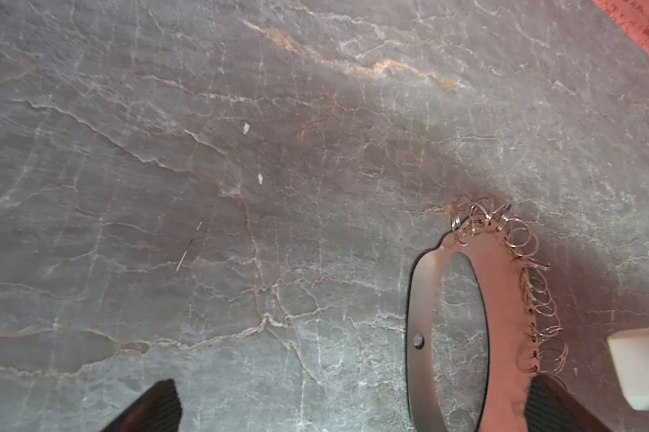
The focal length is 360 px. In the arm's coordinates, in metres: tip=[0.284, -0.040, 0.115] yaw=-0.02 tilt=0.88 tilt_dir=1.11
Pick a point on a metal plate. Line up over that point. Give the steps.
Metal plate: at (513, 362)
Spot straight below the gripper: (259, 355)
Gap right in the image ≈ 0.185 m
Gap up in the image ≈ -0.014 m
Image right, in the arm's axes = (cos(yaw), sin(yaw)) = (cos(-0.02), sin(-0.02)) = (1.000, -0.020)
Image up, in the arm's axes = (-sin(yaw), cos(yaw)) = (0.020, 1.000)
Move = gap right × image right + gap up × image up = 0.185 × (1.000, -0.020) + (-0.014) × (0.020, 1.000) = (0.185, -0.018) m
Target = tip + move = (0.284, -0.040) + (0.185, -0.018) = (0.469, -0.058) m
Length of the move = √(0.185² + (-0.018)²) = 0.186 m
Lined up before moving (within 0.02 m)? 0.186 ≥ 0.02, so no
